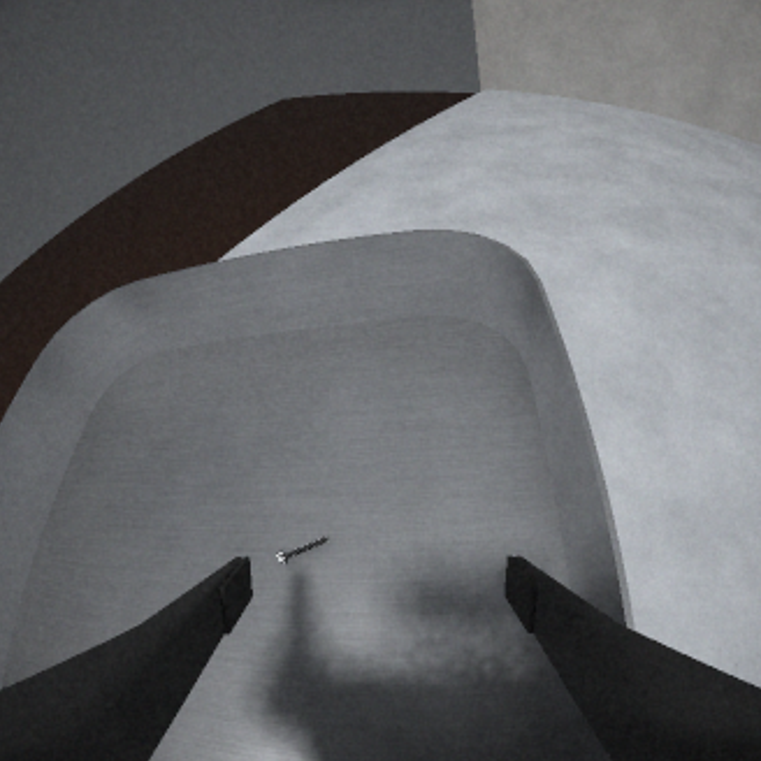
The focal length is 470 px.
> Along the gripper's pointing direction, how far is the fingertip plane from the bolt? (in cm)
Looks like 5.6 cm.
> From the fingertips, how far forward (along the gripper axis) is the bin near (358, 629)? (in cm)
3.4 cm forward.
> fingers to point (687, 316) how far
(in cm)
Close to 28.1 cm.
> How far back from the lens is point (502, 583)? (in cm)
19.1 cm from the camera.
> hand lined up w/ the bin to within 2.8 cm? Write 1 for yes and 0 for no.
0
